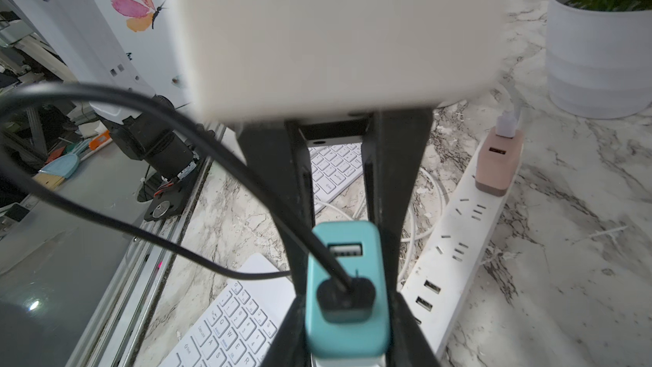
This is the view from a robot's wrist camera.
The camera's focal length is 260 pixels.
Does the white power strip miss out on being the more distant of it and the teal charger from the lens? no
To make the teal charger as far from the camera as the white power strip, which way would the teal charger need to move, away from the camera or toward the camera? away from the camera
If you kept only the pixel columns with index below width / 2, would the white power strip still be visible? no
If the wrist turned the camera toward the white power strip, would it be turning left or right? right
